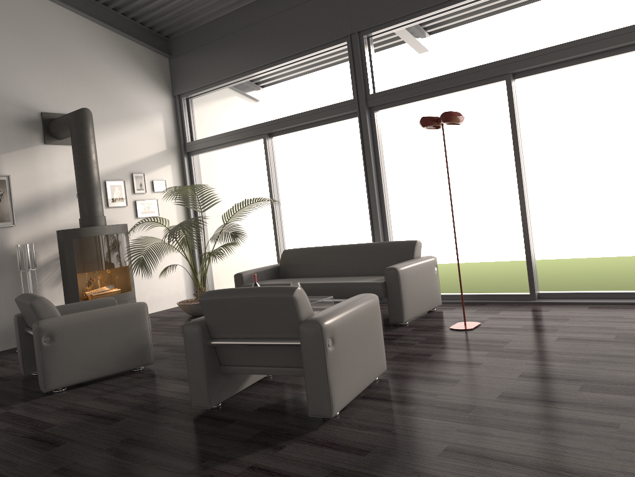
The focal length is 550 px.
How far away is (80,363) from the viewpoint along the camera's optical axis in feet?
13.5

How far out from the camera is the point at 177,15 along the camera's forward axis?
754 cm

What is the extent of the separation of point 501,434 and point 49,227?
5.77m

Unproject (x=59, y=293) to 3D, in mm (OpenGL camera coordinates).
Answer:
(-3079, -910, -6566)

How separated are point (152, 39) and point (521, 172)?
5.53 meters

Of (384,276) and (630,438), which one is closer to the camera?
(630,438)

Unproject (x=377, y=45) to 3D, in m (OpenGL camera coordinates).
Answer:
(0.89, 2.53, -8.08)

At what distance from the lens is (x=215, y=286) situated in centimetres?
850

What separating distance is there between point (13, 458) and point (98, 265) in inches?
139

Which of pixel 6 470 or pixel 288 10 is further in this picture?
pixel 288 10

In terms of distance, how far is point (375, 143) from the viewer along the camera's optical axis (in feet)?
20.5

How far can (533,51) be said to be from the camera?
5.10 metres

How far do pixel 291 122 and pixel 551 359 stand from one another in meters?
4.39

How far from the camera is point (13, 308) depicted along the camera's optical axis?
6.13 metres

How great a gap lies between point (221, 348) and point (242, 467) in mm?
904

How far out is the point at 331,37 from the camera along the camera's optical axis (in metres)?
6.40

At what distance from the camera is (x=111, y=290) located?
256 inches

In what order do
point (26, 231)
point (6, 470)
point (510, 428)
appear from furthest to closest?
point (26, 231), point (6, 470), point (510, 428)

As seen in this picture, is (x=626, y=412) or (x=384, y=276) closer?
(x=626, y=412)

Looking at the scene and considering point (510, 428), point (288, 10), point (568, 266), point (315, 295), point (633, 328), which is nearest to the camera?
point (510, 428)

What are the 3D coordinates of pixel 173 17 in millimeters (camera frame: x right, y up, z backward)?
(-1983, 2751, -7589)

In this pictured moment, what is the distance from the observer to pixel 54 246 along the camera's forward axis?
6.57m

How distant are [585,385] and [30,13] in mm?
6937
